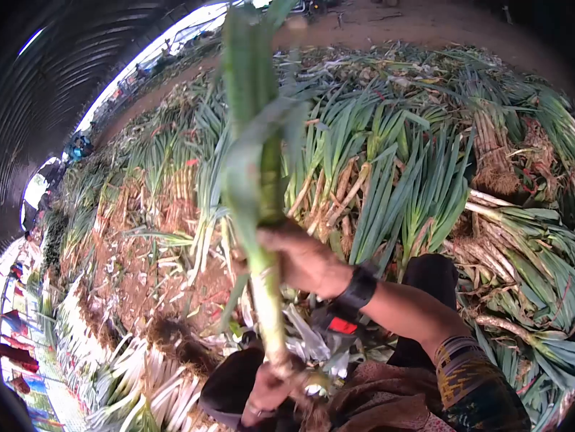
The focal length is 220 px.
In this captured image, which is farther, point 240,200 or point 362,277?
point 362,277

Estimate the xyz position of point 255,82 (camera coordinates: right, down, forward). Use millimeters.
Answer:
(-36, -141, 204)

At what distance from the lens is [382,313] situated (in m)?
0.247

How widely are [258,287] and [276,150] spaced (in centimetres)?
15.0

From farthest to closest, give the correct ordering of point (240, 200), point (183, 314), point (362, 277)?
point (183, 314) → point (362, 277) → point (240, 200)

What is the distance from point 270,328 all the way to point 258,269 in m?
0.083

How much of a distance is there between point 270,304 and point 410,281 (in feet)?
1.018

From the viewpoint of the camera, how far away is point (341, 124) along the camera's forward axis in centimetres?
75.4

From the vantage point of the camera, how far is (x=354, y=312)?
0.832 ft

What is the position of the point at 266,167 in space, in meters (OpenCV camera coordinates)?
(-0.022, -0.051, 0.229)

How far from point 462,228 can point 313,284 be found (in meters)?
0.732

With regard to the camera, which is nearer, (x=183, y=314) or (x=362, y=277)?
(x=362, y=277)

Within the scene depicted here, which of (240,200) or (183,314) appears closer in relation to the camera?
(240,200)

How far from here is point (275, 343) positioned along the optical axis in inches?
9.83

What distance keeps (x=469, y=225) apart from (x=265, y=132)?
84.8 cm

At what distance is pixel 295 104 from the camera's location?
0.650 ft

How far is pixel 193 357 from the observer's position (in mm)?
852

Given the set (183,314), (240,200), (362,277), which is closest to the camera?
(240,200)

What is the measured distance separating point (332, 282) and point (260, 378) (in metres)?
0.200

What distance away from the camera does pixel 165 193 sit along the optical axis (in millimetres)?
1412

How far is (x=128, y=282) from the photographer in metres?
1.367

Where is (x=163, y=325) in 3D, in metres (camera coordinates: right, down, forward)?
(-0.721, 0.630, 1.015)

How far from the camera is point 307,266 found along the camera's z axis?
0.245 meters
